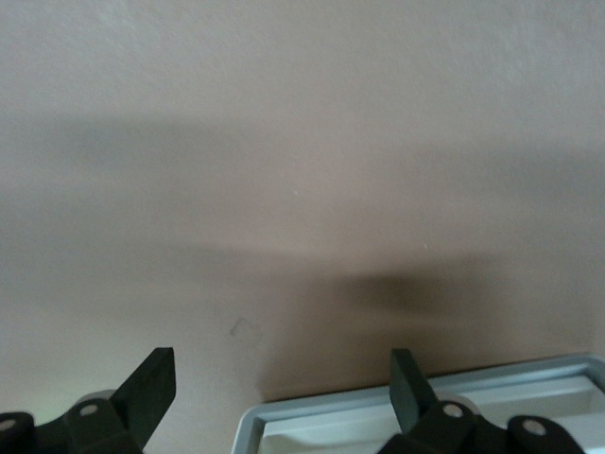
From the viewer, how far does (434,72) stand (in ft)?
0.709

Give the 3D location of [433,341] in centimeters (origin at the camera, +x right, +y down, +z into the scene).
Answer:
(10.0, 8.6, 28.4)

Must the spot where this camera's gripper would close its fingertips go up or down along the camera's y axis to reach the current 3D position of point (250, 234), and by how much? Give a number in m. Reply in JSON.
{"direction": "up", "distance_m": 0.060}

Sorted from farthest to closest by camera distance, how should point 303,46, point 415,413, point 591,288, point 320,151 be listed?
point 591,288 > point 320,151 > point 303,46 > point 415,413

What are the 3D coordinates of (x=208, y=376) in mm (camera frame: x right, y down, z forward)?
(-83, 125, 313)

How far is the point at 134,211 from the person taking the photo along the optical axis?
26.3 centimetres

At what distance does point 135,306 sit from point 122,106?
15.3 cm

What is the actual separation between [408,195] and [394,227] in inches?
0.95

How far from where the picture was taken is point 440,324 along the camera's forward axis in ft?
0.912

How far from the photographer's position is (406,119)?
227mm

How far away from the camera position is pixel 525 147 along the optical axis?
0.227m

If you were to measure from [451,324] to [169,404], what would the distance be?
0.690 feet

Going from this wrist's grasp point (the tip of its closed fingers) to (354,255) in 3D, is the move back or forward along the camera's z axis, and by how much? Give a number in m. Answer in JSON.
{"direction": "forward", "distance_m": 0.098}

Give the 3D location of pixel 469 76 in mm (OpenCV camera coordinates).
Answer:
(97, -92, 215)

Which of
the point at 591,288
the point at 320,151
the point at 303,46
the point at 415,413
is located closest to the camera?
the point at 415,413

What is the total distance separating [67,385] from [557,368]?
41.0cm

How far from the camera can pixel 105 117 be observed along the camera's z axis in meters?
0.240

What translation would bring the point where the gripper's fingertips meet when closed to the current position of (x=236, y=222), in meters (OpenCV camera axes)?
(-0.038, -0.068, 0.096)

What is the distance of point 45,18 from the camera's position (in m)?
0.221

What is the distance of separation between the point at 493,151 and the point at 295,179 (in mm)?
128

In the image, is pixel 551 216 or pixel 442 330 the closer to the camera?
pixel 551 216

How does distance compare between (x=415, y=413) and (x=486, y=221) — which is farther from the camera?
(x=486, y=221)

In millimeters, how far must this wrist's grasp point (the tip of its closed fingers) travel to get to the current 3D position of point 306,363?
144

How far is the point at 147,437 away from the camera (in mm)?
129

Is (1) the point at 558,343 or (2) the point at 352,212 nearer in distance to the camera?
(2) the point at 352,212

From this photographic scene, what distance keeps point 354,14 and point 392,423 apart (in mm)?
287

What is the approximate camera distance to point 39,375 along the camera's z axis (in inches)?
12.89
